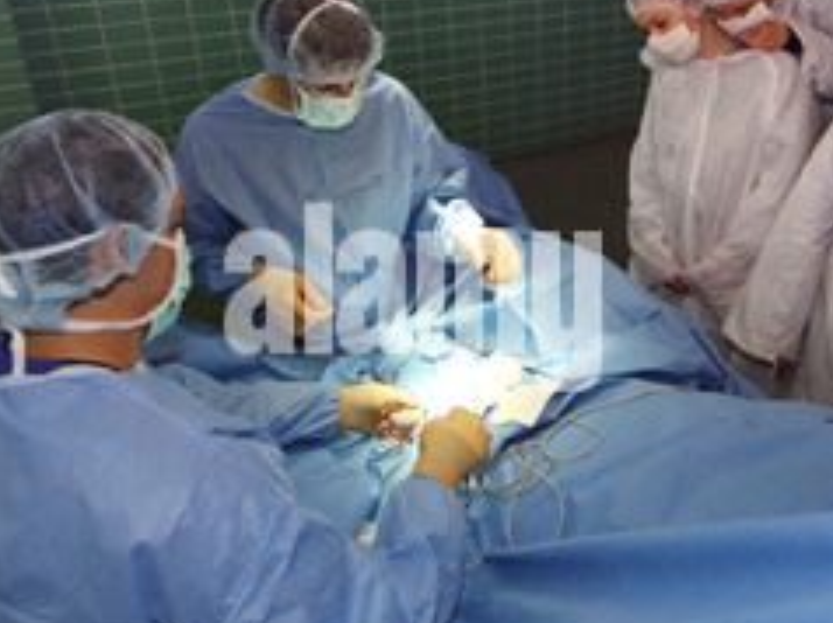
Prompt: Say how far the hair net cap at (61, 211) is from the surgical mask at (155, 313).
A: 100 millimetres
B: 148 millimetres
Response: B

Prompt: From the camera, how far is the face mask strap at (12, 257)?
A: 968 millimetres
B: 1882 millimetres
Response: A

